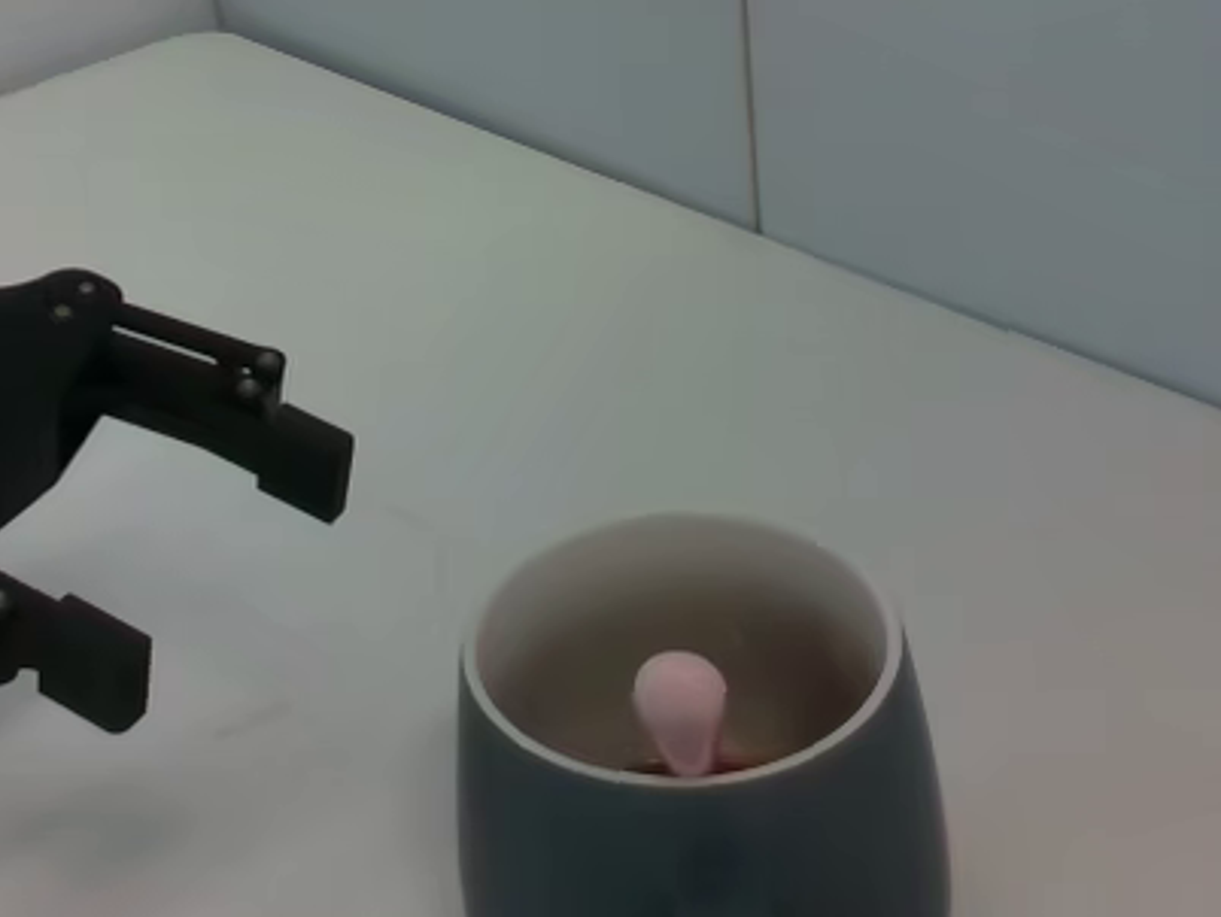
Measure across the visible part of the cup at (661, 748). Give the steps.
Physical size ≈ 8.6 cm
Endpoints: (457, 748), (930, 748)
Size in the image = 930 - 457 = 473 px
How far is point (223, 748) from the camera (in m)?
0.447
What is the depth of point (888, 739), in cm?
31.8
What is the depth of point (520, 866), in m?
0.326
